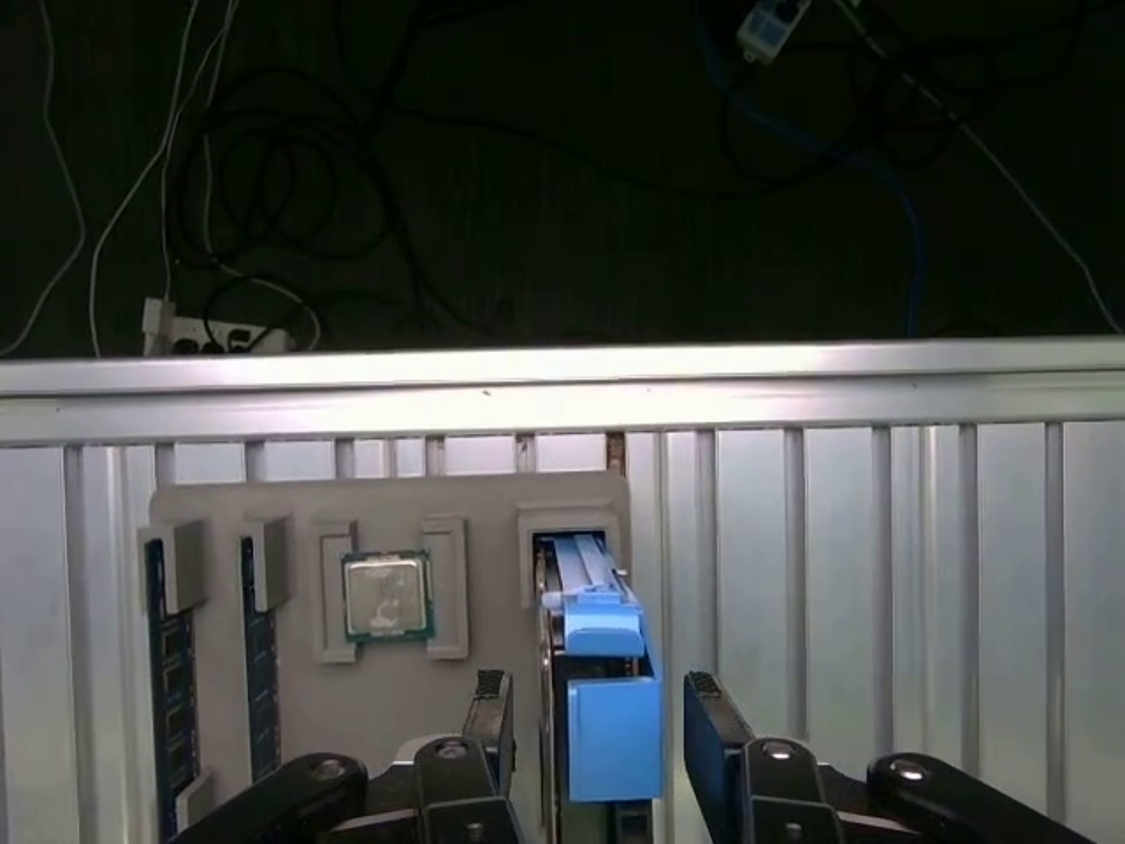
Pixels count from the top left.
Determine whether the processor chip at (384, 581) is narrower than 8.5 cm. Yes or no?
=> Yes
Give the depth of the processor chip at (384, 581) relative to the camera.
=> 288 mm
